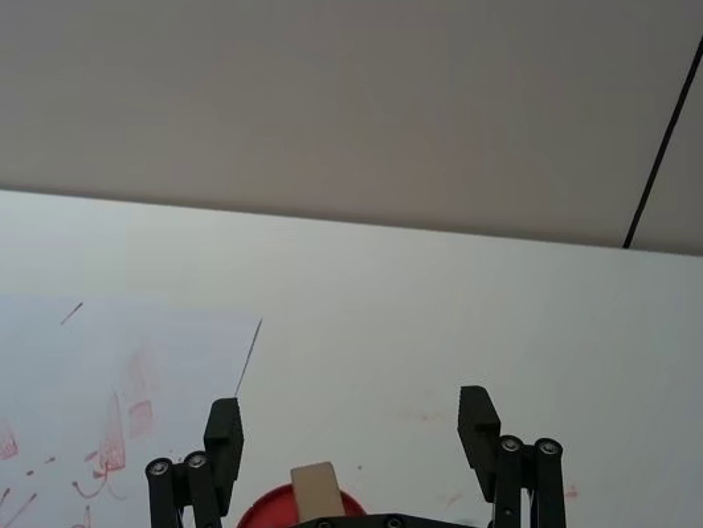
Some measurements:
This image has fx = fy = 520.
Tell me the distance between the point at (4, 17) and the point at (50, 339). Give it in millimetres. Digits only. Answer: 236
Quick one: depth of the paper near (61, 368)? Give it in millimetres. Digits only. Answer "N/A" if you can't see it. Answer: 306
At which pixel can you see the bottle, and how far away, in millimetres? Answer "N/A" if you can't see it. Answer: N/A
